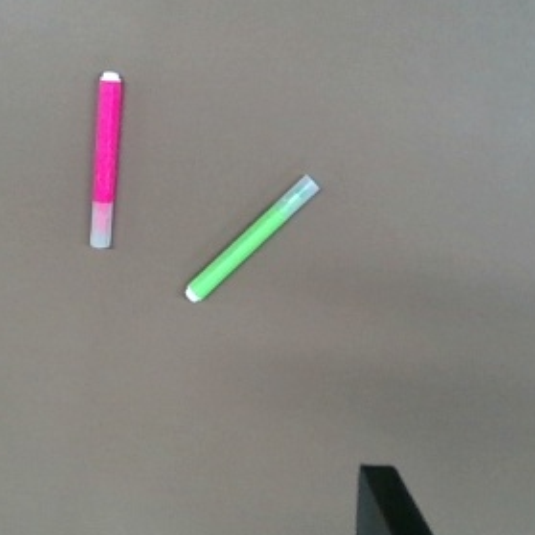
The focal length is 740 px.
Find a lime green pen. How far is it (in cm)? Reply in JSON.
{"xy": [271, 221], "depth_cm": 56.7}
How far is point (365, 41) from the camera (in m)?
0.554
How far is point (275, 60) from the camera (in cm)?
55.6
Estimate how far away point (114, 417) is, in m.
0.607
